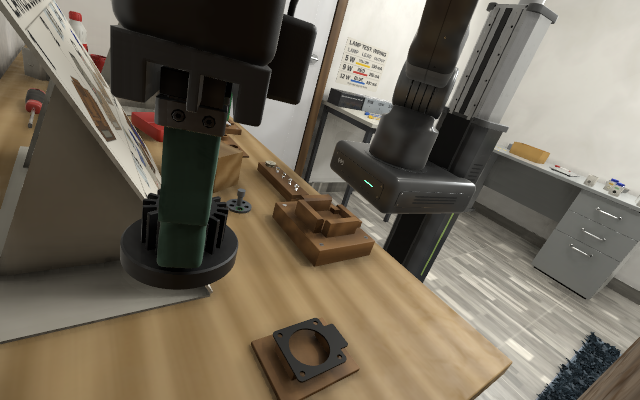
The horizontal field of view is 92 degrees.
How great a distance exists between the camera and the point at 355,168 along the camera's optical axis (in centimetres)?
75.3

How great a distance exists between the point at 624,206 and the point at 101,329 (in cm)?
279.1

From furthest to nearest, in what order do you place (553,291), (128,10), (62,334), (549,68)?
(549,68)
(553,291)
(62,334)
(128,10)

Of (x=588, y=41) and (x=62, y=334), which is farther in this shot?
(x=588, y=41)

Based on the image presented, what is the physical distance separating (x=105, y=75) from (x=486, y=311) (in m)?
2.104

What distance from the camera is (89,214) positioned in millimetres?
315

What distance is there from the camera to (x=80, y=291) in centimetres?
30.8

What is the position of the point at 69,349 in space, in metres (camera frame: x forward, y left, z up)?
(0.260, 0.210, -0.125)

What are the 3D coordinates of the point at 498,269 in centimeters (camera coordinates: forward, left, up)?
(229.1, -132.0, -51.4)

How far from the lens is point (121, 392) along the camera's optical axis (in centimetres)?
24.2

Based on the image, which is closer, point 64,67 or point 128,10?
point 128,10

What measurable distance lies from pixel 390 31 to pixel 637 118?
2012mm

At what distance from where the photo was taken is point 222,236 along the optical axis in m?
0.182

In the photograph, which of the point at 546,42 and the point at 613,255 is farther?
the point at 546,42

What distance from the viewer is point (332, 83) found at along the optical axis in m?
2.197

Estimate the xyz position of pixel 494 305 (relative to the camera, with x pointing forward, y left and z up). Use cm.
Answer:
(185.8, -104.7, -63.3)

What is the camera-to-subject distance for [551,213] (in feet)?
8.813

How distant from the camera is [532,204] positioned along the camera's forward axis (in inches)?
110.14

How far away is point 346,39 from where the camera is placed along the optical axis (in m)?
2.087

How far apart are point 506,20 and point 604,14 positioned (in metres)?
2.785

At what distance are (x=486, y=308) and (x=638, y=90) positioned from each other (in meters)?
2.138

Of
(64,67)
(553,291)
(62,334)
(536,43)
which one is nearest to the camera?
(64,67)

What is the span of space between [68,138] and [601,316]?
114.77 inches
